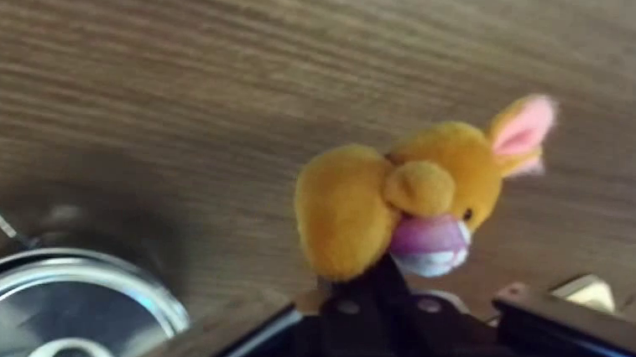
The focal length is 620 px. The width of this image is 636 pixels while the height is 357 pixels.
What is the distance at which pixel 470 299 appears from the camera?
307 mm

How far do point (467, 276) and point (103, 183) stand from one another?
0.570ft

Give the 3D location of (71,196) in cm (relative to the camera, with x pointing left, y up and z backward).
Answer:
(9.9, -0.7, -23.9)

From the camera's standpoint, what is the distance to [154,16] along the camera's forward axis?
8.86 inches

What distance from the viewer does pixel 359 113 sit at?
257mm

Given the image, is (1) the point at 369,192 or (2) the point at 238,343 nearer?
(2) the point at 238,343

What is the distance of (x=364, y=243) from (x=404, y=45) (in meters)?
0.130

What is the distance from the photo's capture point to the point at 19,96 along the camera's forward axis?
221 millimetres

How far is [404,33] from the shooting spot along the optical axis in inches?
9.87

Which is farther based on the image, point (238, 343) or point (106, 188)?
point (106, 188)

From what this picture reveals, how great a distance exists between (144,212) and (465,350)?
0.173 meters

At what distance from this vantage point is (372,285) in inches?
5.56

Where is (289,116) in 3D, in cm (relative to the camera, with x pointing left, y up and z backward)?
(1.2, 2.5, -25.0)

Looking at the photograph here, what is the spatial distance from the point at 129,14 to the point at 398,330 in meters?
0.157

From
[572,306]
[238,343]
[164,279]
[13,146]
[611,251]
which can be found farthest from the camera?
[611,251]

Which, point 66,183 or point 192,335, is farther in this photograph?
point 66,183

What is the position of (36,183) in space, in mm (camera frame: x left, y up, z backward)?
(111, -2, -233)

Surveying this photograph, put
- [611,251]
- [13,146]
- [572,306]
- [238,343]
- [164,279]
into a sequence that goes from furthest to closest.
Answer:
1. [611,251]
2. [164,279]
3. [13,146]
4. [572,306]
5. [238,343]

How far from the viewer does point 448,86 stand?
0.263 m

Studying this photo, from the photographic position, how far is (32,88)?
0.728 ft

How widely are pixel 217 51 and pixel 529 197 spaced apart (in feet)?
0.515

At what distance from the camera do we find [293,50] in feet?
0.793

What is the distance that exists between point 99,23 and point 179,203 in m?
0.076
